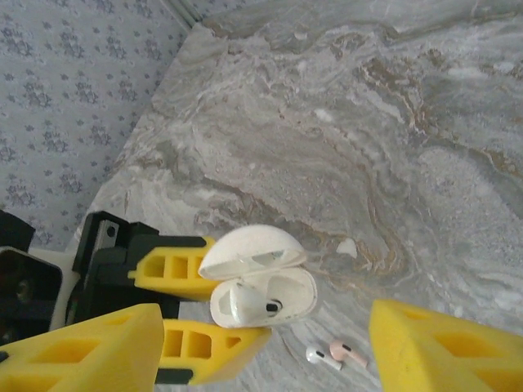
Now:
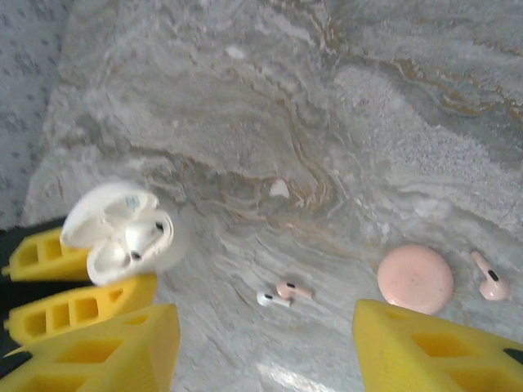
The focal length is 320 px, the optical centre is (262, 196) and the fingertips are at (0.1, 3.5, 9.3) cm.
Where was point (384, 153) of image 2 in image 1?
[465, 235]
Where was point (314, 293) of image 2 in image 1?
[369, 362]
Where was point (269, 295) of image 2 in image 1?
[321, 352]
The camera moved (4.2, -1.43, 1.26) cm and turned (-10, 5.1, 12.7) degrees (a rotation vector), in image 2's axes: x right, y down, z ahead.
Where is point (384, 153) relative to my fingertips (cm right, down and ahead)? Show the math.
Match in image 1: (465, 235)
Lens distortion: small
Corrected for the turn = (465, 235) rotated by (10, -5.1, -12.7) degrees = (426, 138)
Parallax in x = 426 - 384 = 42 px
Pixels from centre = 426 - 262 = 164 px
Depth = (focal length × move right - pixels from centre × move ahead) / parallax = (320 × 4.2 - 164 × 1.26) / 42 = (1344 - 206.64) / 42 = 1137.36 / 42 = 27.1 cm
Right of the camera = (x - centre x) × depth / focal length = (384 - 262) × 27.1 / 320 = 10.3 cm
Down from the camera = (y - centre y) × depth / focal length = (153 - 196) × 27.1 / 320 = -3.6 cm
From the fingertips = (right, down, depth) - fingertips = (10.3, -3.6, 27.1) - (0.1, 3.5, 9.3) = (10.2, -7.1, 17.8) cm
Would closing now pinch that exact spot? no
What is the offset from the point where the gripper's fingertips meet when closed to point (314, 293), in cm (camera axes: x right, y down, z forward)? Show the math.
Match in image 1: (369, 362)
Lens distortion: small
Corrected for the turn = (369, 362) rotated by (10, -5.1, -12.7) degrees = (357, 272)
Parallax in x = 357 - 314 = 43 px
Pixels from centre = 357 - 262 = 95 px
Depth = (focal length × move right - pixels from centre × move ahead) / parallax = (320 × 4.2 - 95 × 1.26) / 43 = (1344 - 119.7) / 43 = 1224.3 / 43 = 28.5 cm
Right of the camera = (x - centre x) × depth / focal length = (314 - 262) × 28.5 / 320 = 4.6 cm
Down from the camera = (y - centre y) × depth / focal length = (293 - 196) × 28.5 / 320 = 8.6 cm
From the fingertips = (right, down, depth) - fingertips = (4.6, 8.6, 28.5) - (0.1, 3.5, 9.3) = (4.5, 5.1, 19.2) cm
Would closing now pinch that exact spot? no
